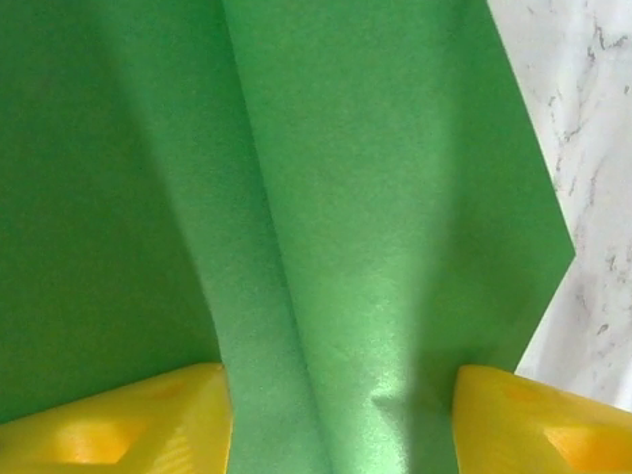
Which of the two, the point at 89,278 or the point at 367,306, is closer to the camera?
the point at 89,278

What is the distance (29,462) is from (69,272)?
23 mm

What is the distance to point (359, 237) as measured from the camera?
9.2 centimetres

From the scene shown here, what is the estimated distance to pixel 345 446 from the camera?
11.8cm

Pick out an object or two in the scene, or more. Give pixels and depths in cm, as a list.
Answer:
- paper (352, 175): 8.7 cm

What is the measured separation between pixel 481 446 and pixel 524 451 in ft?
0.05

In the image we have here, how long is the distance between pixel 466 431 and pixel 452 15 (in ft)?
0.22

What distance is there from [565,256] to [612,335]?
8.29 inches

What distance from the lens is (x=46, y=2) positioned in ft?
0.20

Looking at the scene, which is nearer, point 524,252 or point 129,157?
point 129,157

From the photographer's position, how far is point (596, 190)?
192mm

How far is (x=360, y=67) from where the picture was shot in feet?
0.26

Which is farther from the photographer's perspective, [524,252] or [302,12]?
[524,252]

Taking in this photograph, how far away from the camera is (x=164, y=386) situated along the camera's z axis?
0.08 metres

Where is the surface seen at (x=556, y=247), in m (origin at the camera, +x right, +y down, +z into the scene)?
(0.047, 0.002, 0.101)

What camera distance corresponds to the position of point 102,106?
6.9 centimetres

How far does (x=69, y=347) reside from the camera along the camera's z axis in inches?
2.96

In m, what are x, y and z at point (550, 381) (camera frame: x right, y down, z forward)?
(0.101, 0.062, 0.224)
